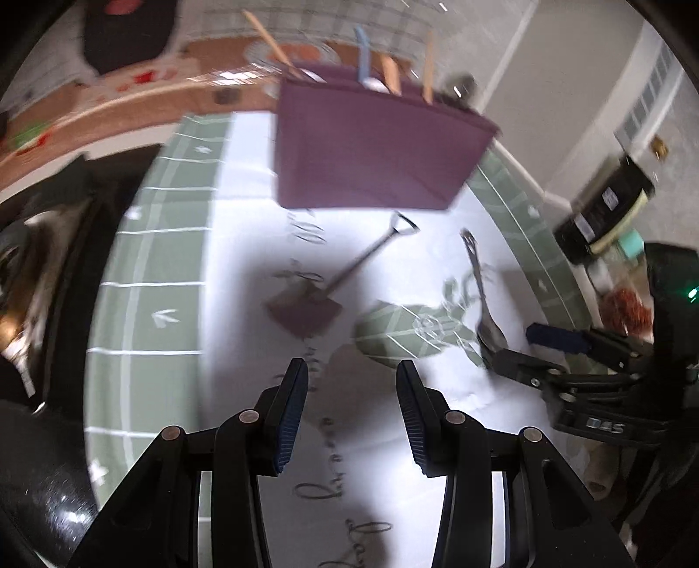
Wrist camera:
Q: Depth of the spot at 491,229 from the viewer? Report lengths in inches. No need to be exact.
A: 11 inches
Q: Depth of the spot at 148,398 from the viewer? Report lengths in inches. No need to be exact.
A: 4 inches
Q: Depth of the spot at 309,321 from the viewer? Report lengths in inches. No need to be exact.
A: 6 inches
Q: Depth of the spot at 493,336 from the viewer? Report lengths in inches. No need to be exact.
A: 8 inches
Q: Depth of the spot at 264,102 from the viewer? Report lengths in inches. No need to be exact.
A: 11 inches
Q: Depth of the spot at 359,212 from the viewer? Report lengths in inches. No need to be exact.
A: 9 inches
